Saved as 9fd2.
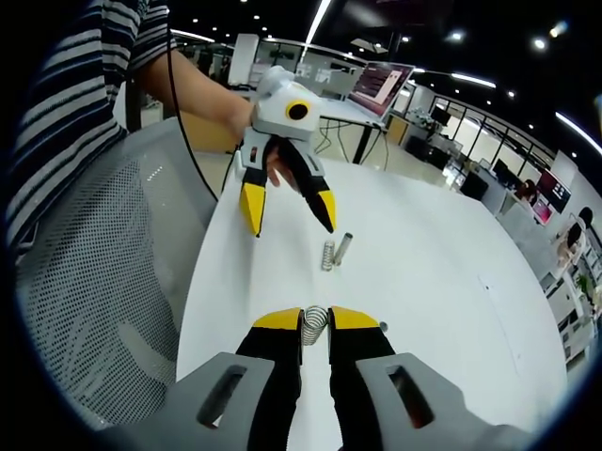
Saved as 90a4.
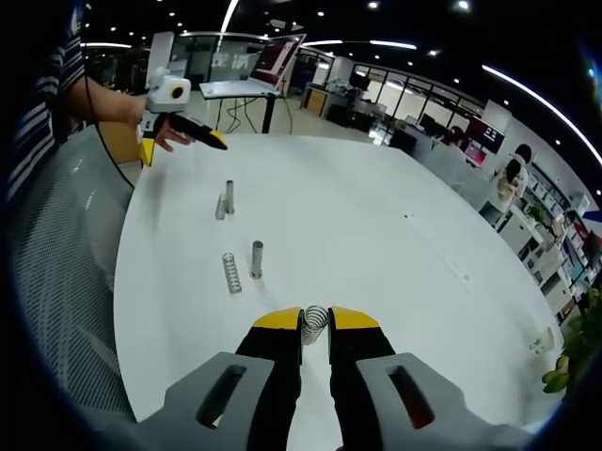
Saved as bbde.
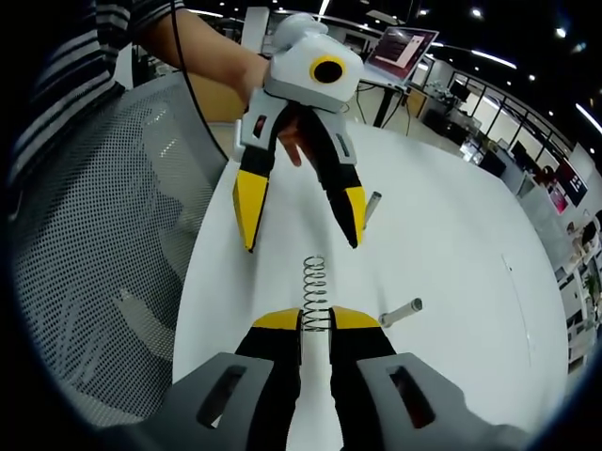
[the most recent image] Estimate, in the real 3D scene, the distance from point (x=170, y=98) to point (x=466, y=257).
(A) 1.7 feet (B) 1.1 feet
A

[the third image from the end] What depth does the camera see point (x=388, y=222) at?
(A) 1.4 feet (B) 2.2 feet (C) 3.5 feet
A

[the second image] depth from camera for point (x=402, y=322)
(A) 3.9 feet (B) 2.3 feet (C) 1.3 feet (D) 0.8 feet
D

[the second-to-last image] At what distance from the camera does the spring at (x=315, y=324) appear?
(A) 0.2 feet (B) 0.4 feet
B

